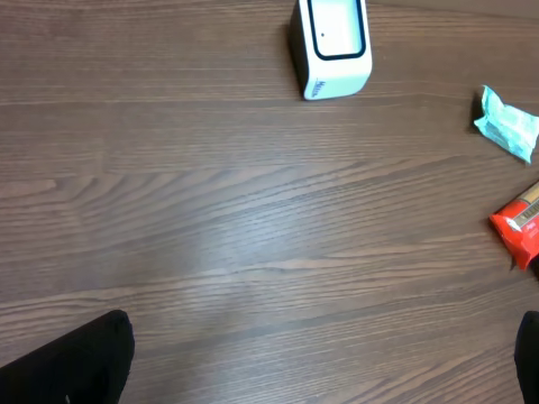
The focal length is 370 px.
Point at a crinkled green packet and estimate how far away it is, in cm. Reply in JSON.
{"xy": [508, 125], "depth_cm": 56.9}
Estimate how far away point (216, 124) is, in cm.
45.7
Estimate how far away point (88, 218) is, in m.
0.394
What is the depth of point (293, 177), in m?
0.473
